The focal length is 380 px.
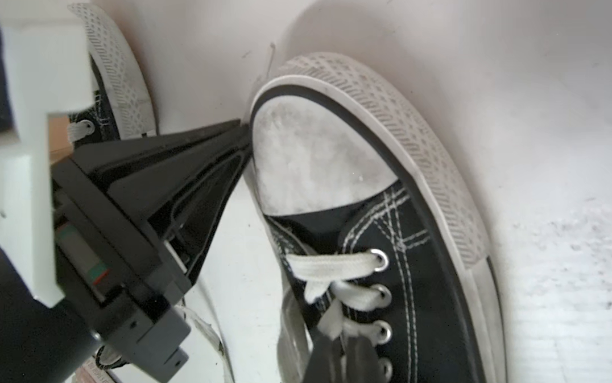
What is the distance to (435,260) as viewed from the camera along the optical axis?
0.134m

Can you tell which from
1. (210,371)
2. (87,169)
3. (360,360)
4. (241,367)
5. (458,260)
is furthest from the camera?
(210,371)

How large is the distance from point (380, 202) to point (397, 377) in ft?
0.246

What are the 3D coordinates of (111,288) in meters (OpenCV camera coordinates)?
(-0.067, 0.030, 0.145)

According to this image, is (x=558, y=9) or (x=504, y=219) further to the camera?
(x=504, y=219)

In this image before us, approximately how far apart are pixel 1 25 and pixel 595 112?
0.166 m

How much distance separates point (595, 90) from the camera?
109mm

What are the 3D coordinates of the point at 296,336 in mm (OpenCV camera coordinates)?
(-3, 56, 171)

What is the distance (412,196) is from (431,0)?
0.067 meters

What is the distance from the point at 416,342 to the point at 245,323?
0.513 ft

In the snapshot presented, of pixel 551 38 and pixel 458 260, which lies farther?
pixel 458 260

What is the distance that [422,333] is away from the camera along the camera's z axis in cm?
15.1

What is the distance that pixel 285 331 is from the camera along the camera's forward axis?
0.173m

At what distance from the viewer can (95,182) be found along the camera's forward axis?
0.158 metres

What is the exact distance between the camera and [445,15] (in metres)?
0.129

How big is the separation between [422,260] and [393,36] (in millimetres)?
80

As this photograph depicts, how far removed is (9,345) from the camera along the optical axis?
15.3cm

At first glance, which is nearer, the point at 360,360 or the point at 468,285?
the point at 360,360

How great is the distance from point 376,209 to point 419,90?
48mm

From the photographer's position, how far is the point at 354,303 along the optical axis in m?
0.154

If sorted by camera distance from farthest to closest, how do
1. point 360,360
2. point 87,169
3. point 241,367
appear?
point 241,367
point 87,169
point 360,360

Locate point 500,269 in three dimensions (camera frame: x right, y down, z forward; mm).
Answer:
(76, 28, 148)

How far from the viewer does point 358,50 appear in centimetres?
15.5
